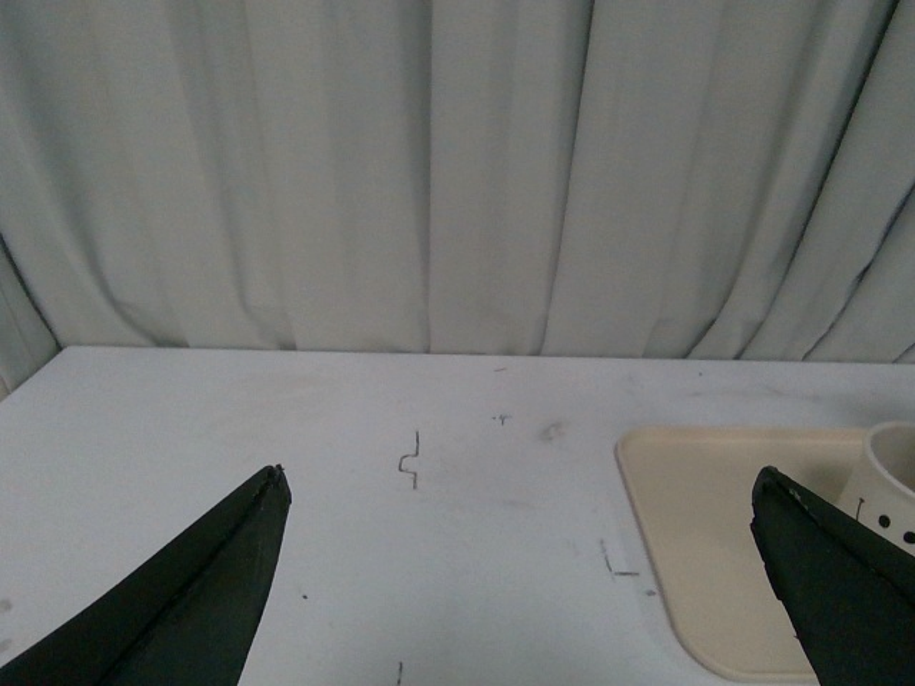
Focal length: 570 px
Query: Along the approach vector, what's the offset from the TCP to the mug near (878, 493) (centimeters)? No need to be exact. Spell it out.
Result: Eighteen centimetres
Query: Vertical offset of the mug near (878, 493) w.r.t. gripper axis, gripper frame. (Unit: centimeters) No need to be exact. Spell it out.
Result: Down: eighteen centimetres
Query: The mug near (878, 493) sideways from the fingers: how far (centimeters)? No need to be exact. Spell it out.
Result: Right: twenty-five centimetres
